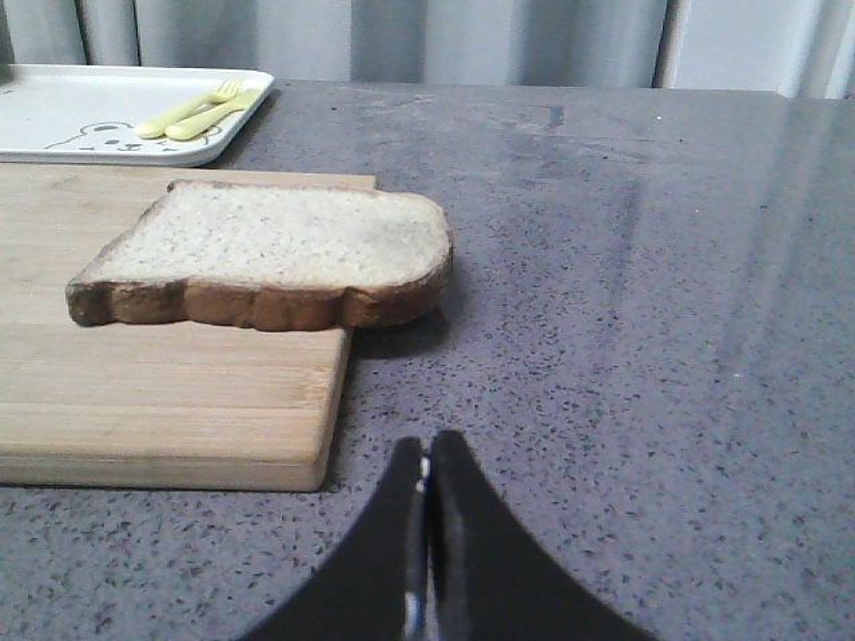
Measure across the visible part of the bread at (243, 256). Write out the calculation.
Physical size: about 14.0 cm
Opposite edges: (100, 252), (450, 262)
Size in pixels = sqrt((450 - 100)^2 + (262 - 252)^2) = 350 px
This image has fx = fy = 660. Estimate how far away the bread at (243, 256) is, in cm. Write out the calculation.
Distance from the camera = focal length * physical size / size in pixels = 660 * 14.0 / 350 = 26.4 cm
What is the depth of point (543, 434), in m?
0.23
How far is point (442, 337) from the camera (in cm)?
27.9
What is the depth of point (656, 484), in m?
0.21
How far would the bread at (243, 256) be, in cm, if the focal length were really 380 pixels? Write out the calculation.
Distance from the camera = focal length * physical size / size in pixels = 380 * 14.0 / 350 = 15.2 cm
